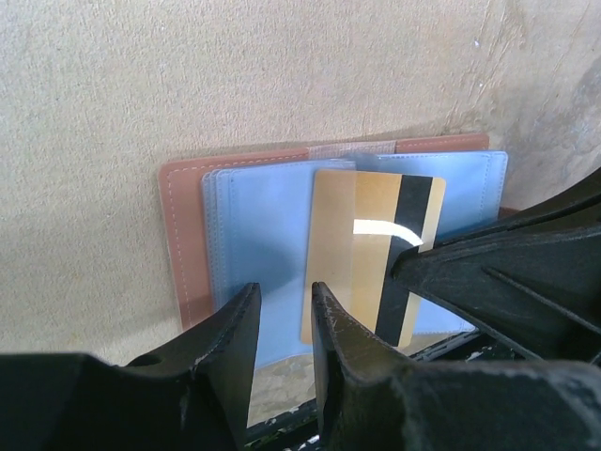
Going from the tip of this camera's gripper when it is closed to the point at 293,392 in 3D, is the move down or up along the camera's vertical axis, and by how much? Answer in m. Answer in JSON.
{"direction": "down", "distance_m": 0.063}

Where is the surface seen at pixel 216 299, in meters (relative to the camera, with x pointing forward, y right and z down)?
(0.148, -0.036, 0.029)

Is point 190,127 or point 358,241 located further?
point 358,241

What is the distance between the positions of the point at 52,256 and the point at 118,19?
80 millimetres

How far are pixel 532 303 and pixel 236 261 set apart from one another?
0.121 metres

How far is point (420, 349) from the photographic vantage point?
23.4 centimetres

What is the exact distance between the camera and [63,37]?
0.347ft

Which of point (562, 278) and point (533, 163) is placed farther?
point (533, 163)

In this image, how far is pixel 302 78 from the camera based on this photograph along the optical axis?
14.1 cm

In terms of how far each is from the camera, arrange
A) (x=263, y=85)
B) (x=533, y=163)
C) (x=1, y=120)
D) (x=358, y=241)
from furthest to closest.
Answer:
(x=533, y=163) → (x=358, y=241) → (x=263, y=85) → (x=1, y=120)

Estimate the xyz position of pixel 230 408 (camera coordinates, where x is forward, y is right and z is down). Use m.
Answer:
(0.082, -0.017, 0.041)

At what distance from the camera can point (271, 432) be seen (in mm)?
203

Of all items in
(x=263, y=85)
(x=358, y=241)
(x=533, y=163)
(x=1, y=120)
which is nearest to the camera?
(x=1, y=120)

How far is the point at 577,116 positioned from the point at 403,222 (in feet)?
0.528

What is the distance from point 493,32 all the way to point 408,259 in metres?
0.119

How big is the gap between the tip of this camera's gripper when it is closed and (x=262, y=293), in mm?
12

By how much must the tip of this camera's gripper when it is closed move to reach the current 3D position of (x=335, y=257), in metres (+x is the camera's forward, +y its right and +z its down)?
(0.011, 0.021, -0.012)

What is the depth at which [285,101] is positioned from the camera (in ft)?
0.463

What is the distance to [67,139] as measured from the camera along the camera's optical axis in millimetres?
114

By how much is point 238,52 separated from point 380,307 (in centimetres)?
12.3

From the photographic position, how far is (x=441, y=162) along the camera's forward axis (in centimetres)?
15.9

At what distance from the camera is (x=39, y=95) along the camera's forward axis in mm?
108

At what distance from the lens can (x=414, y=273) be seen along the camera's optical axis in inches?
6.16

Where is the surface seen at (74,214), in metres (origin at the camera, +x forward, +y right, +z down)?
(0.122, -0.078, -0.005)

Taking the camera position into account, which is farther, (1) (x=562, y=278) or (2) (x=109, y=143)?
(1) (x=562, y=278)

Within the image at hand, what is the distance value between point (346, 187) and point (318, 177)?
0.012m

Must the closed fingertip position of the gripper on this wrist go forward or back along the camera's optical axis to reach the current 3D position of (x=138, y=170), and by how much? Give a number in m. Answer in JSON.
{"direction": "back", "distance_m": 0.022}
